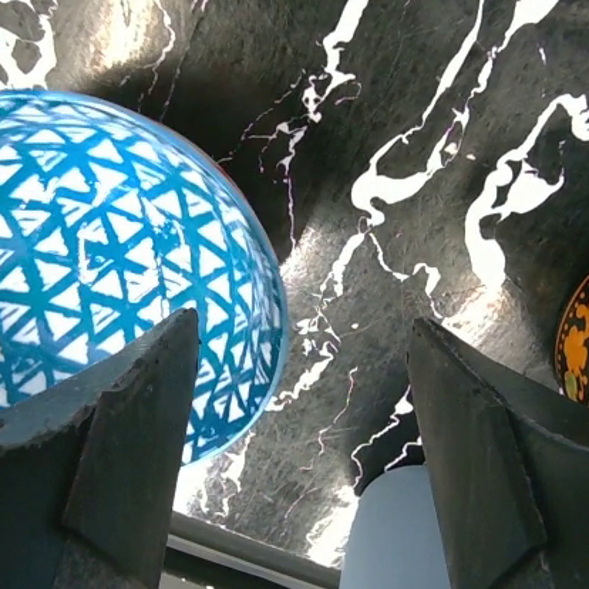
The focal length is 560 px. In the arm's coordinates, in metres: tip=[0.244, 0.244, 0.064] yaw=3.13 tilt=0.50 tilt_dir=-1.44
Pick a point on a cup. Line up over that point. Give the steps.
Cup: at (393, 541)
Spot straight below the gripper: (312, 254)
Gap right in the image ~ 0.030 m
Gap up in the image ~ -0.097 m
Image right, in the arm's axes = (cos(yaw), sin(yaw)) = (cos(3.13), sin(3.13)) = (-1.000, 0.012)
Image up, in the arm's axes = (-sin(yaw), cos(yaw)) = (-0.012, -1.000)
Move = gap right * image right + gap up * image up = 0.030 * (-1.000, 0.012) + (-0.097) * (-0.012, -1.000) = (-0.029, 0.097) m
Goal = tip + move = (0.244, 0.244) + (-0.029, 0.097) = (0.215, 0.341) m
Distance to move = sqrt((-0.029)**2 + 0.097**2) = 0.101 m
Already lined up (within 0.02 m)? 0.101 >= 0.02, so no
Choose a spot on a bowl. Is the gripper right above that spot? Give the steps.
Bowl: at (30, 251)
Spot straight below the gripper: (312, 254)
Gap right in the image ~ -0.092 m
Gap up in the image ~ 0.008 m
Image right, in the arm's axes = (cos(yaw), sin(yaw)) = (cos(3.13), sin(3.13)) = (-1.000, 0.012)
Image up, in the arm's axes = (-sin(yaw), cos(yaw)) = (-0.012, -1.000)
Move = gap right * image right + gap up * image up = -0.092 * (-1.000, 0.012) + 0.008 * (-0.012, -1.000) = (0.092, -0.009) m
Goal = tip + move = (0.244, 0.244) + (0.092, -0.009) = (0.336, 0.235) m
Distance to move = sqrt(0.092**2 + (-0.009)**2) = 0.092 m
Lined up (within 0.02 m)? 0.092 >= 0.02, so no
